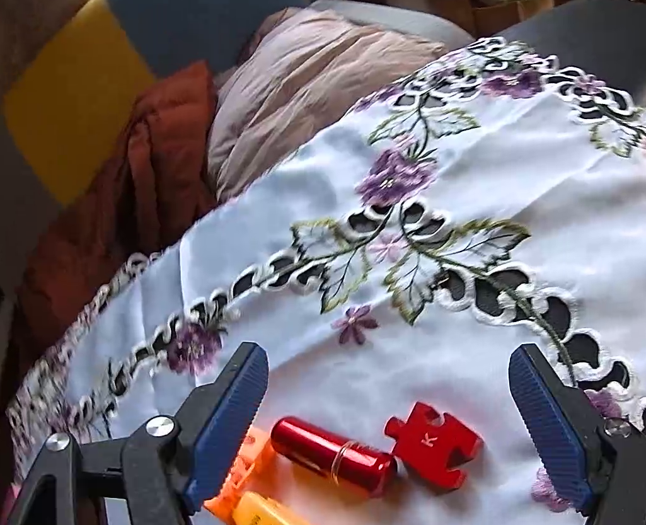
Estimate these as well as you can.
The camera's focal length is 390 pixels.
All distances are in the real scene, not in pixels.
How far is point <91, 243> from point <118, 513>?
About 50.2 cm.
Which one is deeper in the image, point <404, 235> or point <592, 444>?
Point <404, 235>.
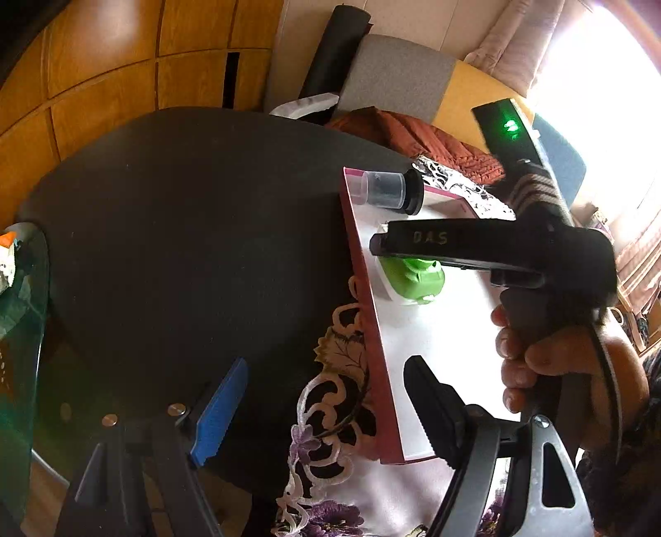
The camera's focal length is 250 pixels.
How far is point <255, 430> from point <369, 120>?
About 84.4 cm.
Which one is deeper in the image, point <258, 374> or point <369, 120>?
Point <369, 120>.
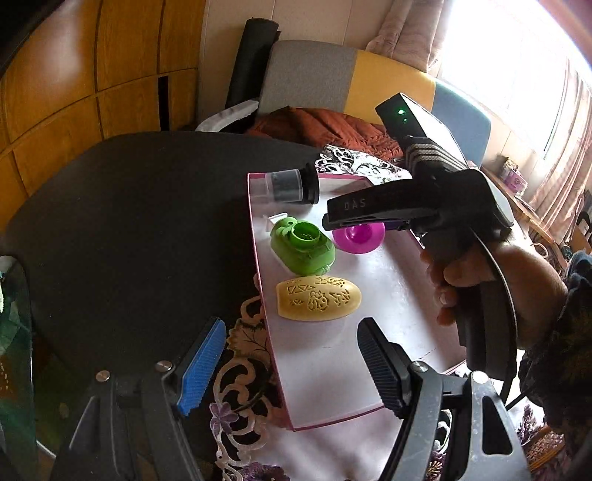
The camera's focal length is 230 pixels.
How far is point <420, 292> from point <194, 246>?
About 25.9 cm.
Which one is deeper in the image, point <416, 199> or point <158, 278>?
Point <158, 278>.
